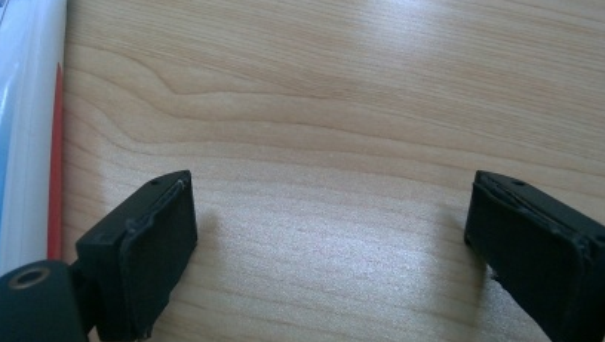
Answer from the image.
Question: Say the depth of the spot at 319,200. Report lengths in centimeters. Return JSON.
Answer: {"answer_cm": 10.8}

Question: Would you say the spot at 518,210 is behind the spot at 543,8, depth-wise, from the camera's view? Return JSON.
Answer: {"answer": false}

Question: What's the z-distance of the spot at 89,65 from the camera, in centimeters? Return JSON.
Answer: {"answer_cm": 13.7}

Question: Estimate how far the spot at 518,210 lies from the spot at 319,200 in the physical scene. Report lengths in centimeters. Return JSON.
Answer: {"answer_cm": 5.7}

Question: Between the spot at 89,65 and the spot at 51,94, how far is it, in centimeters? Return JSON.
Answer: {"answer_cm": 3.2}

